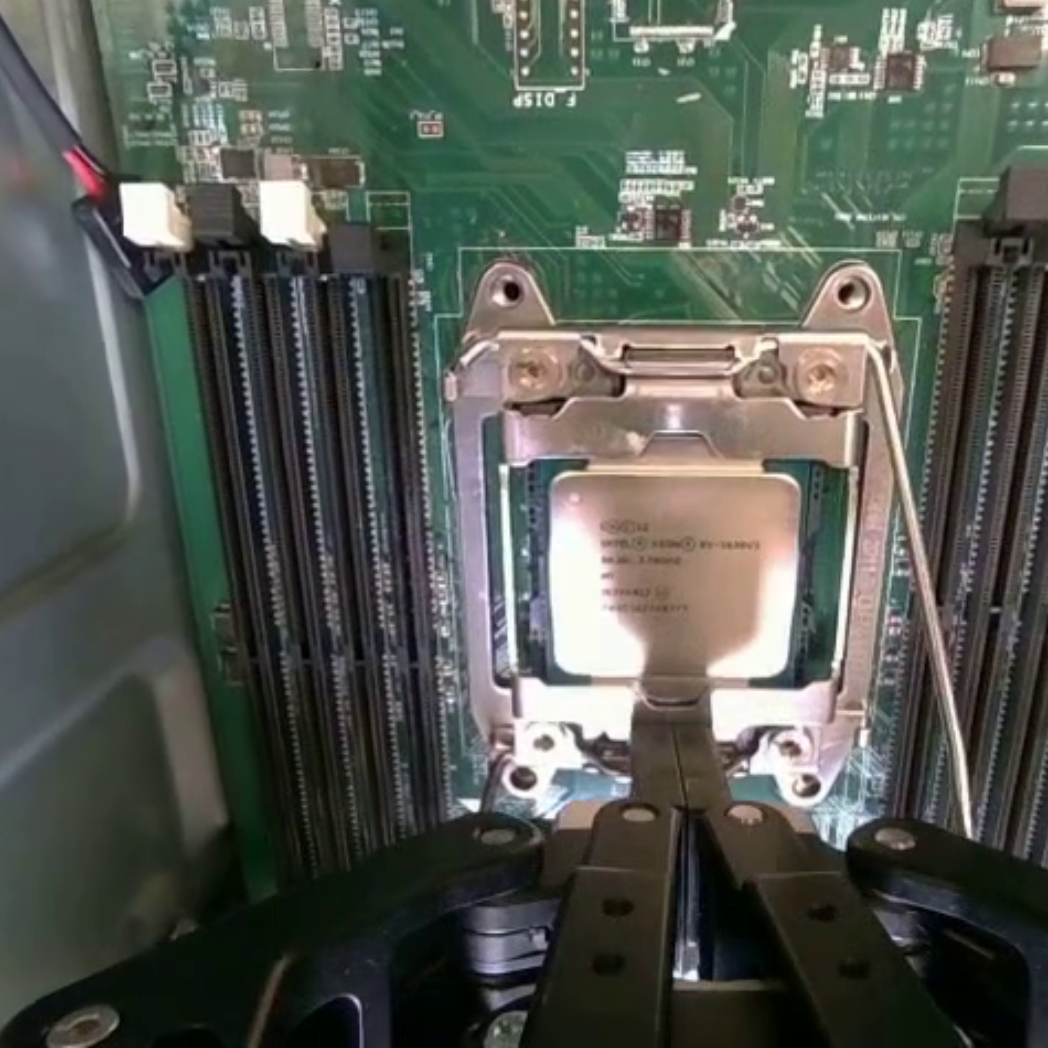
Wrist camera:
In reality, the small square silver-topped cpu is 4.3 centimetres wide.
The green board sits 13.4 centimetres from the camera.
